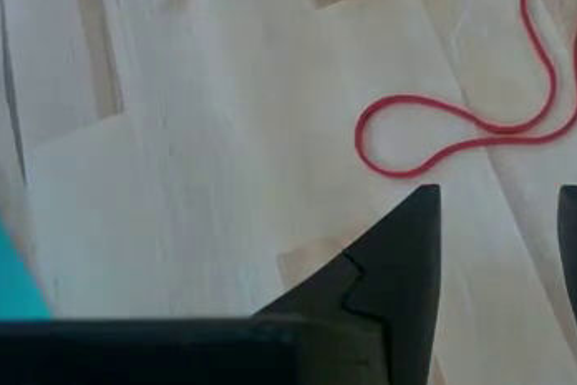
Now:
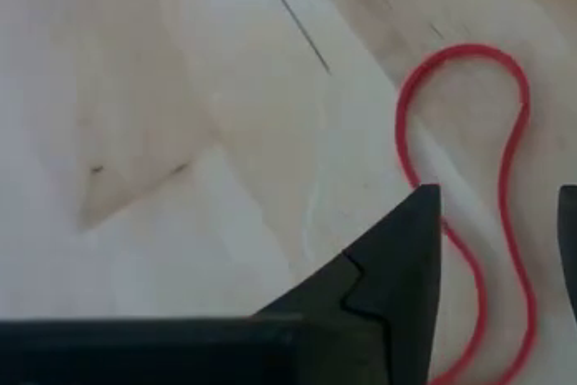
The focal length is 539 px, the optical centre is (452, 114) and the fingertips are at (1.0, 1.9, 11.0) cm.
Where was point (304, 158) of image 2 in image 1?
out of view
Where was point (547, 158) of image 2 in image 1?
out of view
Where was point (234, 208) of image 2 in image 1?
[414, 15]
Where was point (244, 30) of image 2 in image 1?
out of view
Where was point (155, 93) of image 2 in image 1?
out of view
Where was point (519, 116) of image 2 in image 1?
out of view
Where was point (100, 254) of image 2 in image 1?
[325, 31]
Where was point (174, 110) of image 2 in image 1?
out of view
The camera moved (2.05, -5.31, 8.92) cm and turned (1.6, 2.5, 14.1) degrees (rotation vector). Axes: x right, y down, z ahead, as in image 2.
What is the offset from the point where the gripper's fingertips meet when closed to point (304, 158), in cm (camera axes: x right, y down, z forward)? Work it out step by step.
In image 1: out of view, so can't triangulate
Depth ~ 13.8 cm
Right of the camera = (x - centre x) * depth / focal length = (304 - 452) * 13.8 / 539 = -3.8 cm
Down from the camera = (y - centre y) * depth / focal length = (158 - 114) * 13.8 / 539 = 1.1 cm
Offset = (right, down, depth) - fingertips = (-3.8, 1.1, 13.8) - (1.0, 1.9, 11.0) = (-4.8, -0.8, 2.8) cm
Between the fingers? no
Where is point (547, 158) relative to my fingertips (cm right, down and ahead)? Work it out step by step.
In image 1: out of view, so can't triangulate
Depth ~ 13.2 cm
Right of the camera = (x - centre x) * depth / focal length = (547 - 452) * 13.2 / 539 = 2.3 cm
Down from the camera = (y - centre y) * depth / focal length = (158 - 114) * 13.2 / 539 = 1.1 cm
Offset = (right, down, depth) - fingertips = (2.3, 1.1, 13.2) - (1.0, 1.9, 11.0) = (1.3, -0.8, 2.2) cm
Between the fingers? no
